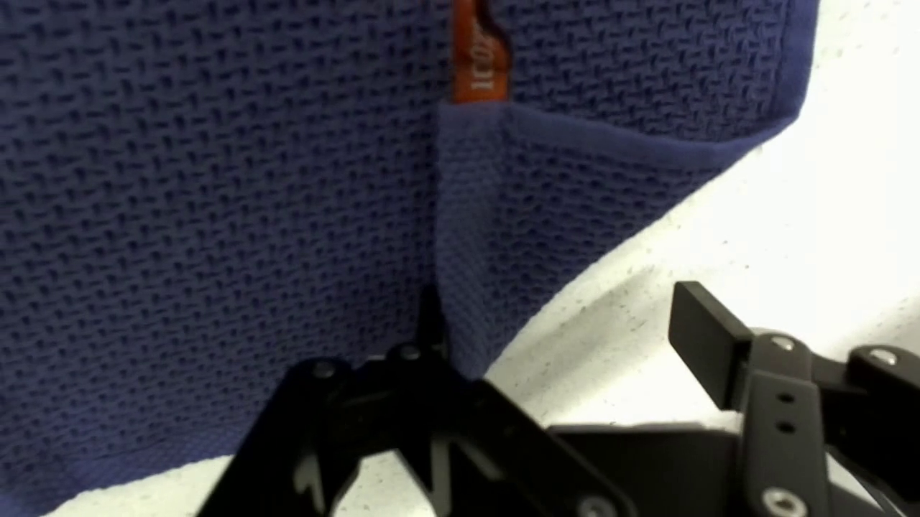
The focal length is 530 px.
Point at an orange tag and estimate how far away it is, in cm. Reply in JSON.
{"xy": [481, 68], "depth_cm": 11.6}
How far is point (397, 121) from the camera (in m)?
0.120
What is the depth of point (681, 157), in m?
0.129
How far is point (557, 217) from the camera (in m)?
0.134
